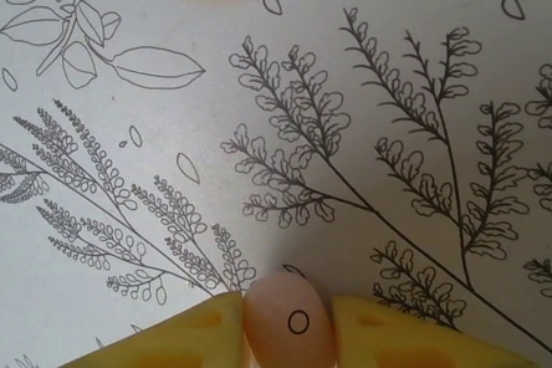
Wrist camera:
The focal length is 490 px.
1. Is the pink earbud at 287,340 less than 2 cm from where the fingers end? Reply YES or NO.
YES
